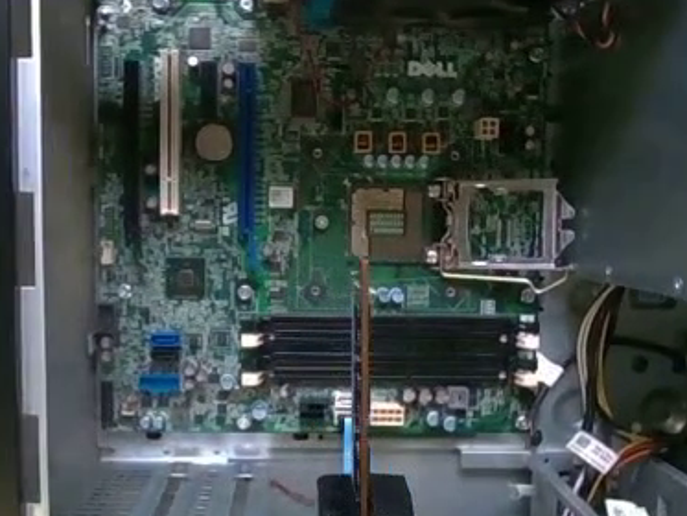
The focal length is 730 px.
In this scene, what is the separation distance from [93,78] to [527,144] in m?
0.236

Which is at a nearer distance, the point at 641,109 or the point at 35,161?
the point at 35,161

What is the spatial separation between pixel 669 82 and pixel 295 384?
233 millimetres

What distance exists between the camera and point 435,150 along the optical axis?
395mm

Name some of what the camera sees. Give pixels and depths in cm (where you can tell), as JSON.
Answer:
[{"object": "processor socket", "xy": [384, 216], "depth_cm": 40.1}, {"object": "ram", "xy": [365, 382]}]

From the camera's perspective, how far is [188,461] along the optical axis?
0.409 metres

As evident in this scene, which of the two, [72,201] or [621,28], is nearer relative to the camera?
[621,28]

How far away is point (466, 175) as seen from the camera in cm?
40.3

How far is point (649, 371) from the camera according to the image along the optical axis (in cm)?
42.9

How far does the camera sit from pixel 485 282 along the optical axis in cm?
40.7

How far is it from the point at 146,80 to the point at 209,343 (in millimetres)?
146

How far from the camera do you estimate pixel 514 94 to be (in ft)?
1.323

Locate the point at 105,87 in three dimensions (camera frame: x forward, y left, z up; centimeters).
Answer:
(38.6, 12.8, 9.1)

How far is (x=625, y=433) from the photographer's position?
0.404 m

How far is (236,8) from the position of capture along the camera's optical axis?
1.280 feet

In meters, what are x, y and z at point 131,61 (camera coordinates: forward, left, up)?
(0.378, 0.111, 0.103)

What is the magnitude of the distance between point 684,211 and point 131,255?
268 millimetres

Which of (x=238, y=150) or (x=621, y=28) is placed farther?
(x=238, y=150)
